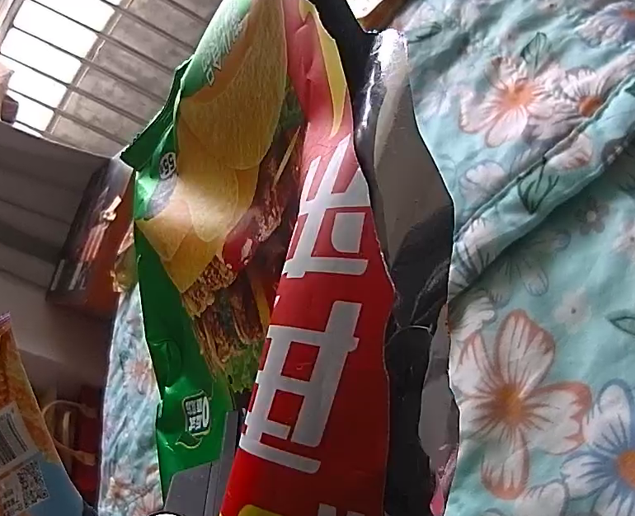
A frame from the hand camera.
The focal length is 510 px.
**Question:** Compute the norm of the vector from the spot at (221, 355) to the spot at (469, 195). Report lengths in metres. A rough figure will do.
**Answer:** 0.16 m

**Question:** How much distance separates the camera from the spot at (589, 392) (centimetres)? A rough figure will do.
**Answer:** 17 cm

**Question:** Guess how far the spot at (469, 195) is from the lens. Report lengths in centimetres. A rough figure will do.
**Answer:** 23 cm

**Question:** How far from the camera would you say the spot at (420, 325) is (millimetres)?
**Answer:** 62 mm

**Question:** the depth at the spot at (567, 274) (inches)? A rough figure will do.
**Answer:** 8 in

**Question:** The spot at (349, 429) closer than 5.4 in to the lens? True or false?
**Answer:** true

